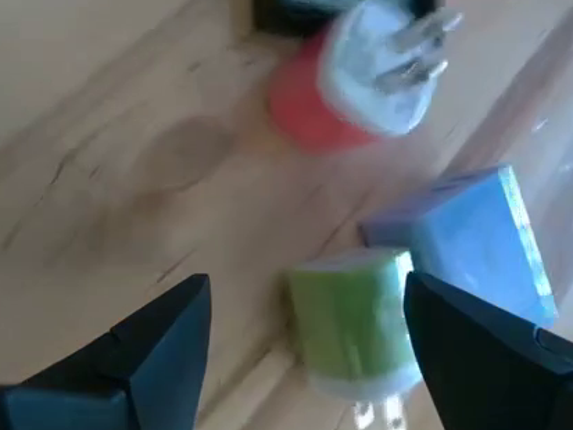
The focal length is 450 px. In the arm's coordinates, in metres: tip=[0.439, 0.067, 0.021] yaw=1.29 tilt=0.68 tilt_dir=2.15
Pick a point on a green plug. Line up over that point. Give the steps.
Green plug: at (355, 325)
Going straight down, the gripper lands at: (304, 288)
Gap right in the picture ≈ 0.010 m
Gap up in the picture ≈ -0.010 m
Picture right, in the arm's axes = (cos(yaw), sin(yaw)) = (cos(1.29), sin(1.29)) = (0.277, 0.961)
Picture up, in the arm's axes = (-sin(yaw), cos(yaw)) = (-0.961, 0.277)
Move = gap right * picture right + gap up * picture up = 0.010 * (0.277, 0.961) + (-0.010) * (-0.961, 0.277) = (0.012, 0.007) m
New position = tip + move = (0.439, 0.067) + (0.012, 0.007) = (0.451, 0.074) m
Distance to move = sqrt(0.012^2 + 0.007^2) = 0.014 m
Lined up already (within 0.02 m)? 0.014 < 0.02, so yes
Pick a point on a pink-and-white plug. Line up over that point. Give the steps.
Pink-and-white plug: at (355, 75)
Going straight down, the gripper lands at: (304, 288)
Gap right in the picture ≈ 0.003 m
Gap up in the picture ≈ 0.050 m
Picture right, in the arm's axes = (cos(yaw), sin(yaw)) = (cos(1.29), sin(1.29)) = (0.277, 0.961)
Picture up, in the arm's axes = (-sin(yaw), cos(yaw)) = (-0.961, 0.277)
Move = gap right * picture right + gap up * picture up = 0.003 * (0.277, 0.961) + 0.050 * (-0.961, 0.277) = (-0.047, 0.017) m
New position = tip + move = (0.439, 0.067) + (-0.047, 0.017) = (0.392, 0.084) m
Distance to move = sqrt((-0.047)^2 + 0.017^2) = 0.050 m
Lined up already (within 0.02 m)? 0.050 >= 0.02, so no
